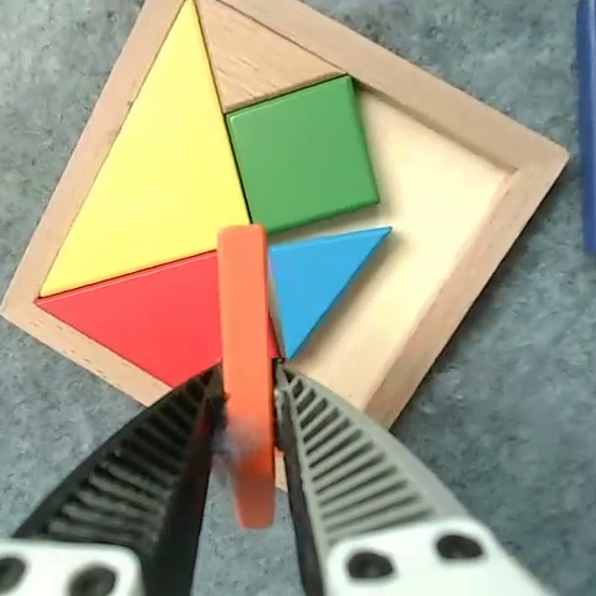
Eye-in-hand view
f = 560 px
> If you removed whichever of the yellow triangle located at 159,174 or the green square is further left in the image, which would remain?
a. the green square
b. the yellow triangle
a.
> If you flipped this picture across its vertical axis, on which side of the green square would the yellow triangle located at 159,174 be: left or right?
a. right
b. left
a.
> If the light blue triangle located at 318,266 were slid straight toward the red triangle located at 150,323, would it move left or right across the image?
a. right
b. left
b.
